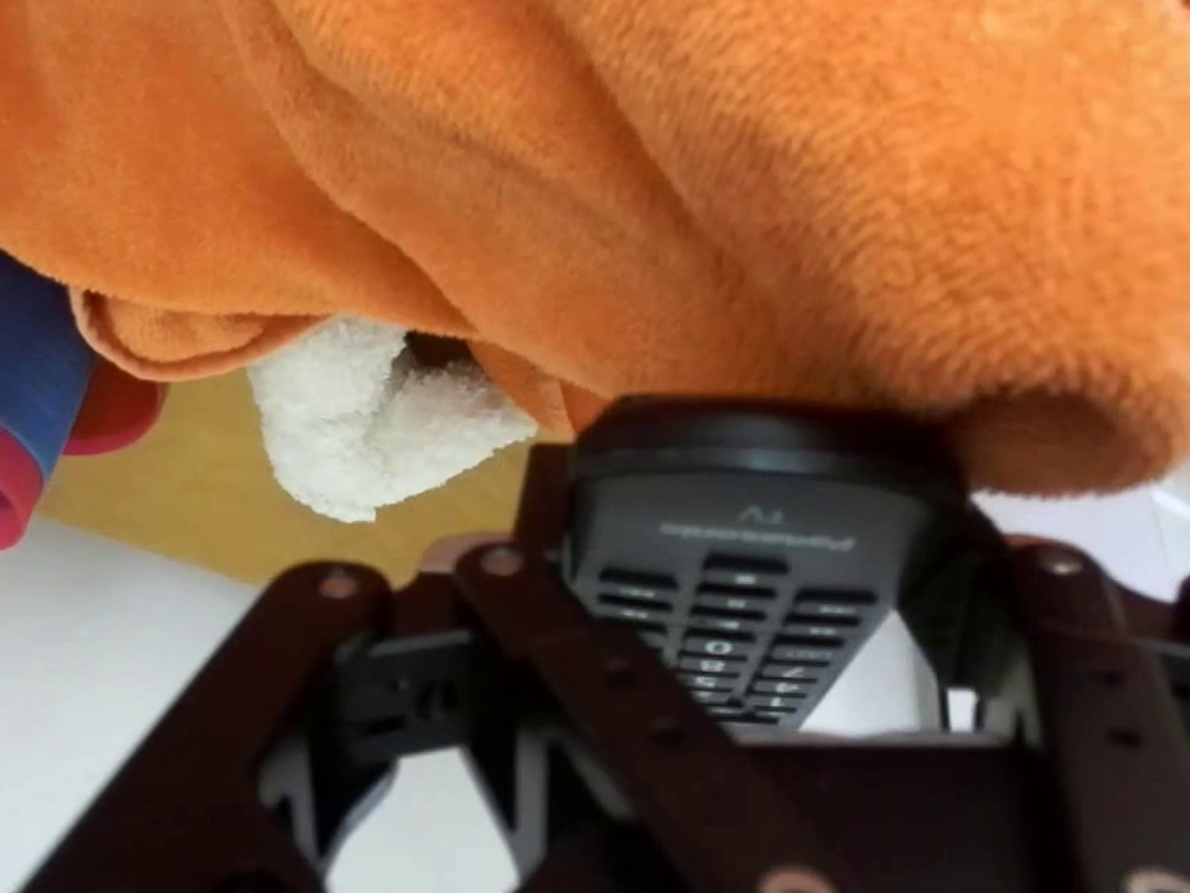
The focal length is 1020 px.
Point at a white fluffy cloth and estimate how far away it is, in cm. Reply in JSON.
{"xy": [376, 424], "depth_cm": 37.1}
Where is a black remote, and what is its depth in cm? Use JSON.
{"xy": [733, 516], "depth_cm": 13.1}
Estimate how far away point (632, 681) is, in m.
0.10
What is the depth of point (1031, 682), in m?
0.10
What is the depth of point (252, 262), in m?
0.28
